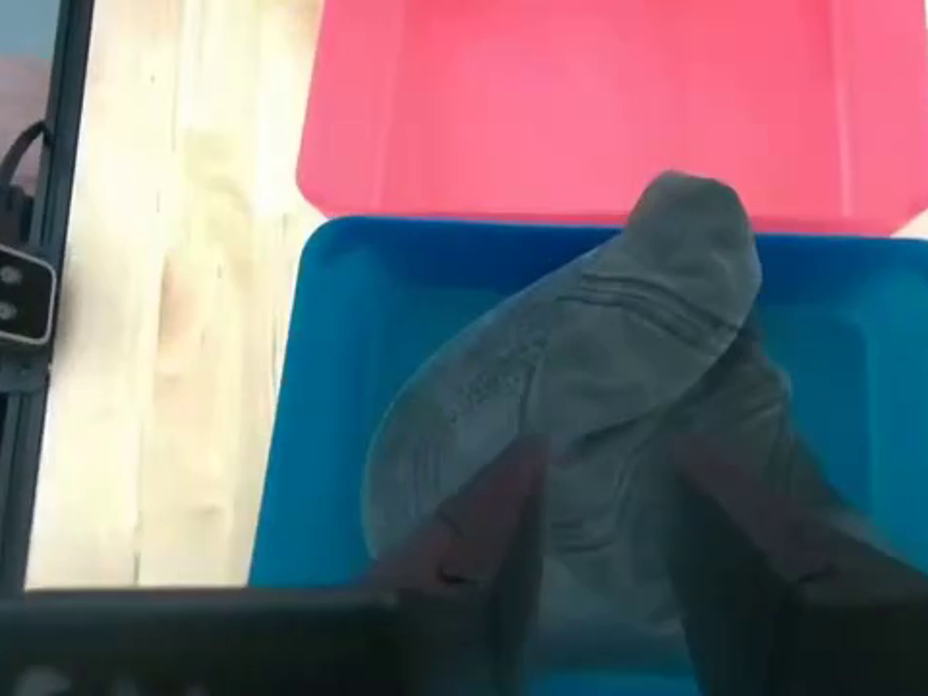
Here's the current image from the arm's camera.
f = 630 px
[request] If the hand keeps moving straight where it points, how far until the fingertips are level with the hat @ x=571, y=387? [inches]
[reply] about 1.0in
